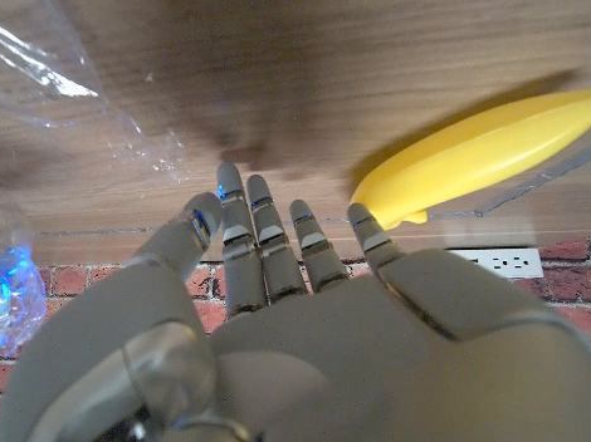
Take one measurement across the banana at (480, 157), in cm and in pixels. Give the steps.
Physical size: about 3.5 cm
Endpoints: (462, 121), (494, 184)
Apparent size = sqrt((494 - 462)^2 + (184 - 121)^2) = 71 px
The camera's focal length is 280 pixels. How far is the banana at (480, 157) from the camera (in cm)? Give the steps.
Depth = focal length * physical size / apparent size = 280 * 3.5 / 71 = 13.8 cm
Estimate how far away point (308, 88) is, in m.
0.12
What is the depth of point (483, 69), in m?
0.11
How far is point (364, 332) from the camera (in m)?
0.06
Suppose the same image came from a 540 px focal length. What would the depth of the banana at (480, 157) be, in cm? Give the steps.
Depth = focal length * physical size / apparent size = 540 * 3.5 / 71 = 26.6 cm
